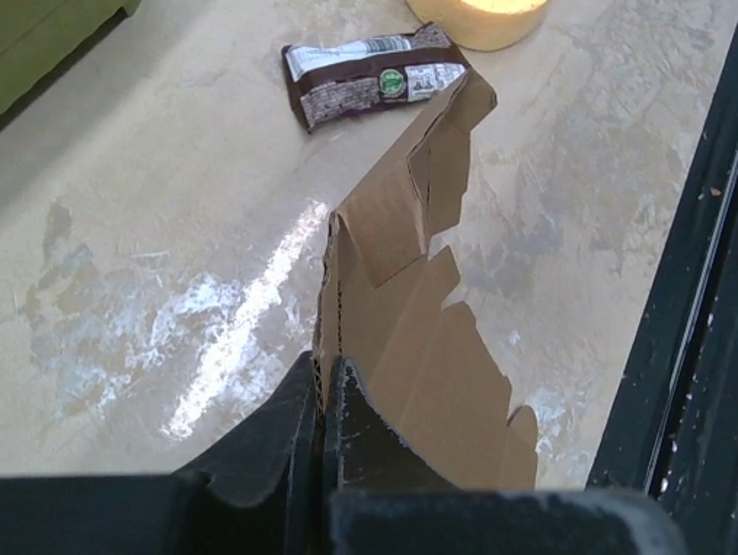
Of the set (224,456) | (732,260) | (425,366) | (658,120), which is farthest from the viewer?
(658,120)

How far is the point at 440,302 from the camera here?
318mm

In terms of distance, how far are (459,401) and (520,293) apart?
9.7cm

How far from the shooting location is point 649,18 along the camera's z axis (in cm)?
45.1

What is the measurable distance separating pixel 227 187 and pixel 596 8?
324 millimetres

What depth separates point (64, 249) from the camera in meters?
0.304

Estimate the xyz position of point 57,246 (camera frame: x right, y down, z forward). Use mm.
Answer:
(-169, -17, 304)

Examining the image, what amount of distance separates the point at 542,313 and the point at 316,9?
0.833 ft

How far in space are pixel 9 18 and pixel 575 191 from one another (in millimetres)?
338

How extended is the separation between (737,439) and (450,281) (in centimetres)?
20.0

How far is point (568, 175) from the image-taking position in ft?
1.268

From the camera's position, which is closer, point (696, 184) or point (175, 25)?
point (175, 25)

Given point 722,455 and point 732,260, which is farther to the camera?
point 732,260

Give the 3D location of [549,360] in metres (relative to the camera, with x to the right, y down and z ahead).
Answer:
(0.108, 0.050, 0.342)

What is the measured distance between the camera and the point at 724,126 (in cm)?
43.4

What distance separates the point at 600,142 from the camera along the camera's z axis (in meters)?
0.401

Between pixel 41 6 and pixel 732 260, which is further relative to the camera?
pixel 732 260

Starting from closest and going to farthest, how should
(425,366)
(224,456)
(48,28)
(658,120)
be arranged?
(224,456)
(425,366)
(48,28)
(658,120)

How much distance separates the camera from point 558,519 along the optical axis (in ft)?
0.107

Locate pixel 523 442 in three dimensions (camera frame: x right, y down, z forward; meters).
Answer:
(0.086, 0.092, 0.319)

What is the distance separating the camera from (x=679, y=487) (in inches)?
13.01

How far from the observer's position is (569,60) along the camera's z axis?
16.52 inches

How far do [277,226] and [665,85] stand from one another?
32.0 centimetres
